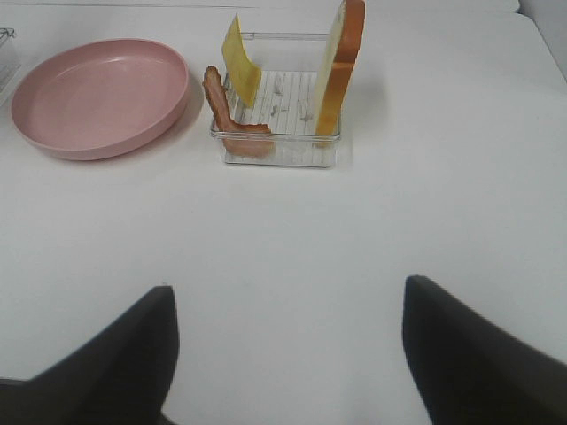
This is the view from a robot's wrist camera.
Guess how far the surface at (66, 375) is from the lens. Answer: It's about 7.6 cm away.
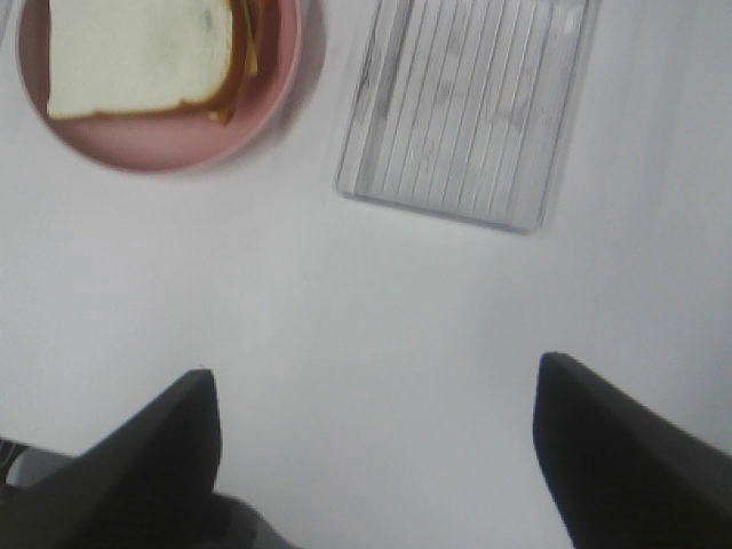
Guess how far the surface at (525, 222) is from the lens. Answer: It's about 39.5 cm away.
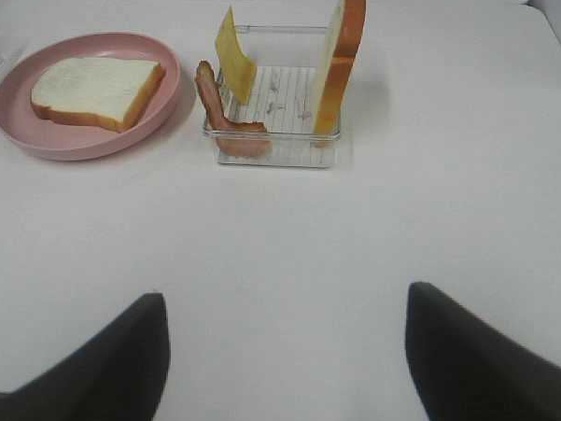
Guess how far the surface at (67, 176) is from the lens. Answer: It's about 47.4 cm away.
